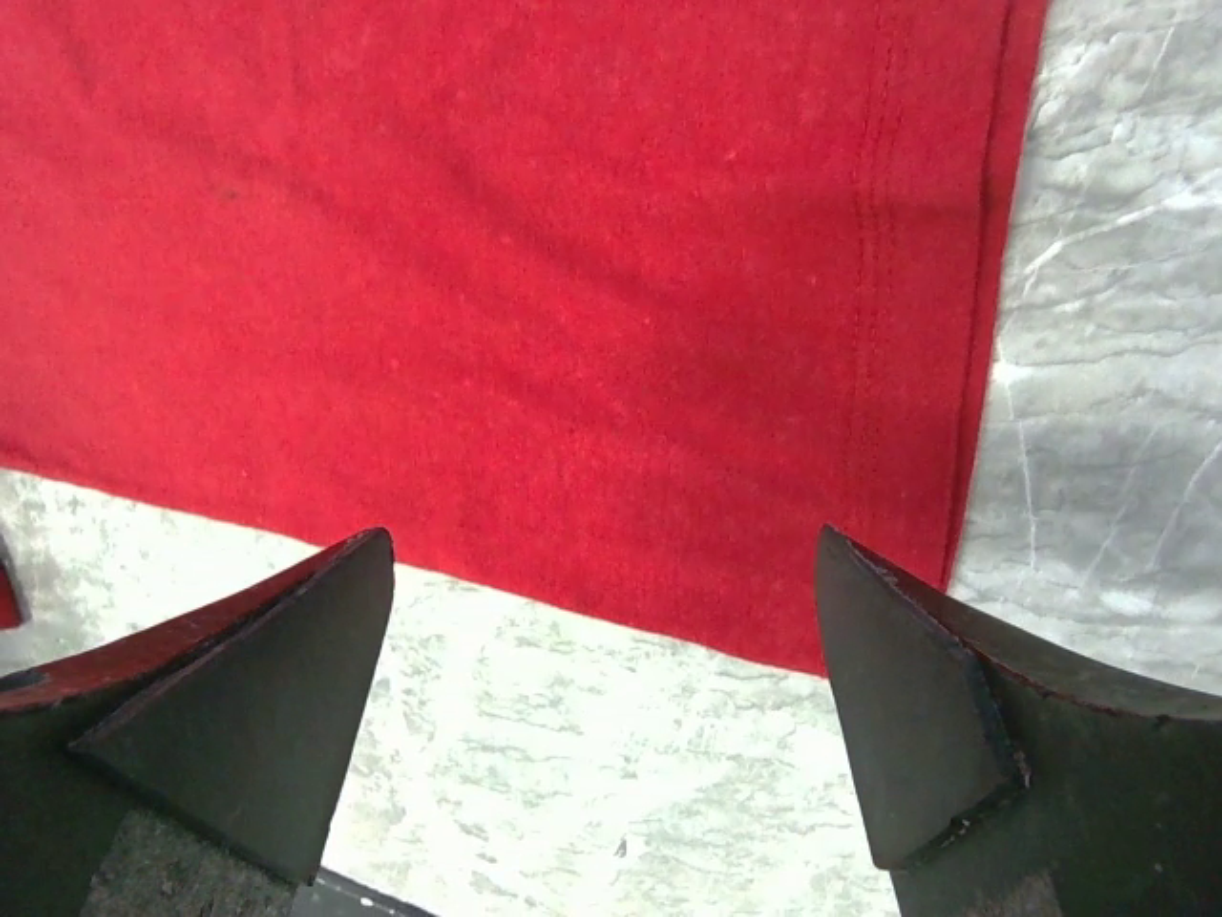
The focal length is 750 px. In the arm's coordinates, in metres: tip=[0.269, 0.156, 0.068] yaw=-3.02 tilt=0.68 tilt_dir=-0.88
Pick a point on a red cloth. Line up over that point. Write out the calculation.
Red cloth: at (600, 297)
Spot straight below the gripper: (696, 460)
Gap right in the picture ~ -0.027 m
Gap up in the picture ~ 0.042 m
Picture right, in the arm's axes = (cos(yaw), sin(yaw)) = (cos(-3.02), sin(-3.02)) = (-0.993, -0.121)
Picture up, in the arm's axes = (-sin(yaw), cos(yaw)) = (0.121, -0.993)
Move = gap right * picture right + gap up * picture up = -0.027 * (-0.993, -0.121) + 0.042 * (0.121, -0.993) = (0.032, -0.038) m
Target = tip + move = (0.269, 0.156) + (0.032, -0.038) = (0.301, 0.118) m
Length of the move = sqrt(0.032**2 + (-0.038)**2) = 0.050 m
Already lined up (within 0.02 m)? 0.050 >= 0.02, so no
